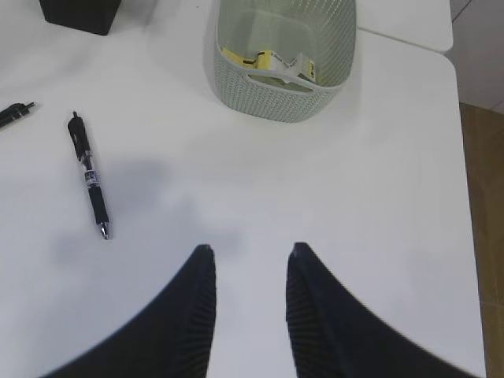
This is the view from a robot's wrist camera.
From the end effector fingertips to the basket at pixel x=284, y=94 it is 306 mm.
